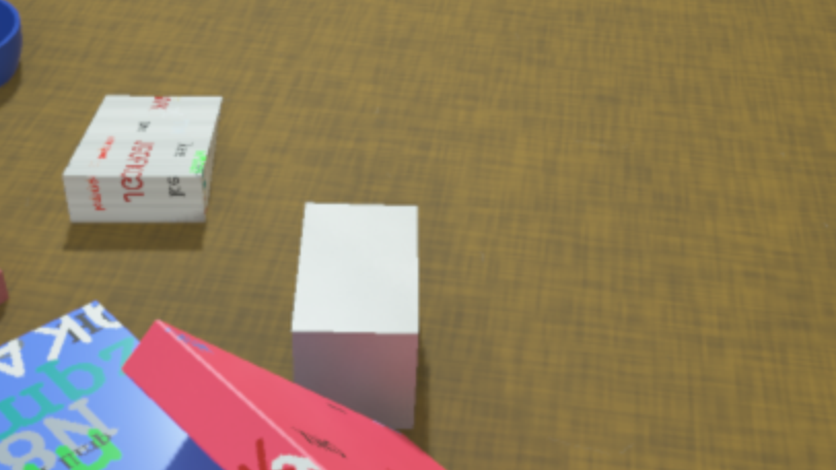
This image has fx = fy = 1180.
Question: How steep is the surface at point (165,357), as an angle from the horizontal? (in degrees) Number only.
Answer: 40

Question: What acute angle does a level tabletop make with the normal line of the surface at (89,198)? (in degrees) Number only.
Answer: 0

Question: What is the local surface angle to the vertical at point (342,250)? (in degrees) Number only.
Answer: 90

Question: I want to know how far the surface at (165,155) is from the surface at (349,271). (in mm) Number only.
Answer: 108

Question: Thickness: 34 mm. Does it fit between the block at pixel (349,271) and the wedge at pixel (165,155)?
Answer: Yes.

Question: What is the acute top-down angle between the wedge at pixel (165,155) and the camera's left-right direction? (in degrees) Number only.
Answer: 87

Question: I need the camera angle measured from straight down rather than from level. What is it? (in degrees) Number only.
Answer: 53

